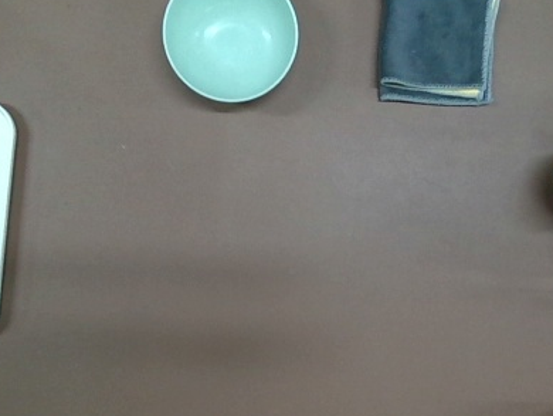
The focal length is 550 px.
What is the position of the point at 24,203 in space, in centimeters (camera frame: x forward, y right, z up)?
(63.4, -27.8, 0.3)

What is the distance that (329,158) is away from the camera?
0.612 m

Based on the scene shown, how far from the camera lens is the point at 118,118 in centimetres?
62.8

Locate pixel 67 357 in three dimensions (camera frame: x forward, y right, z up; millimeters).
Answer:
(631, -237, -170)

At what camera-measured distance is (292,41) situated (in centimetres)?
57.5

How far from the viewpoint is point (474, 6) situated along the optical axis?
58.8 centimetres

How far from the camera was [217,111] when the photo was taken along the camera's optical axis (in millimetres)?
621

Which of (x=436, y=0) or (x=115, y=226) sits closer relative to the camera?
(x=436, y=0)

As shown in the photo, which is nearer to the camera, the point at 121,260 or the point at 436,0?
the point at 436,0

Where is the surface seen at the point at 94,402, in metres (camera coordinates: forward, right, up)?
(0.629, -0.208, -0.223)

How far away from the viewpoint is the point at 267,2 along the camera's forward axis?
1.916ft

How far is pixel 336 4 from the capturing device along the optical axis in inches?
24.11

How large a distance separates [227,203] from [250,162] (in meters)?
0.052

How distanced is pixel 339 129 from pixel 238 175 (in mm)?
122

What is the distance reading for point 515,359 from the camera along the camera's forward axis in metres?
0.597

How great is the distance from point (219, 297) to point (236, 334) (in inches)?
1.82

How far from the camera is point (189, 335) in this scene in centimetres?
62.2

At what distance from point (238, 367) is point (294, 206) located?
0.632 ft

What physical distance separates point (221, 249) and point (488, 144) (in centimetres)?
31.9

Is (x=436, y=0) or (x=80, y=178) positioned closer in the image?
(x=436, y=0)

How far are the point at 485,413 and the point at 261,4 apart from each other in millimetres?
514
